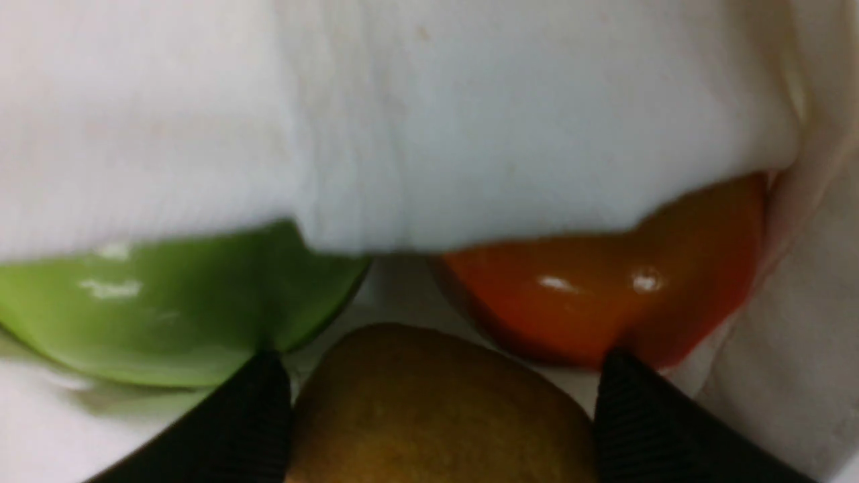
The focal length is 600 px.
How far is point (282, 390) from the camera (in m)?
0.110
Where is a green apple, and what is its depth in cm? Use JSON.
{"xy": [168, 316], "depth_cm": 10.3}
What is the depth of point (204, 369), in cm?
10.9
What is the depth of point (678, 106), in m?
0.098
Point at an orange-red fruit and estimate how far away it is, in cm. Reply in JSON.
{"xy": [603, 288], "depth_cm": 10.7}
